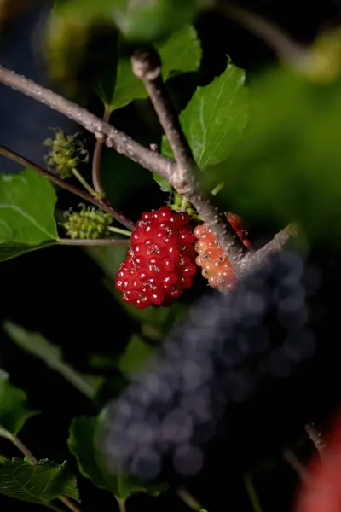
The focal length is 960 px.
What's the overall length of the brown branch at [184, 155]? around 0.045 meters
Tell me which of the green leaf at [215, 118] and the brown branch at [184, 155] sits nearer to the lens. the brown branch
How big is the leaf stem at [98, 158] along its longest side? around 0.021 meters
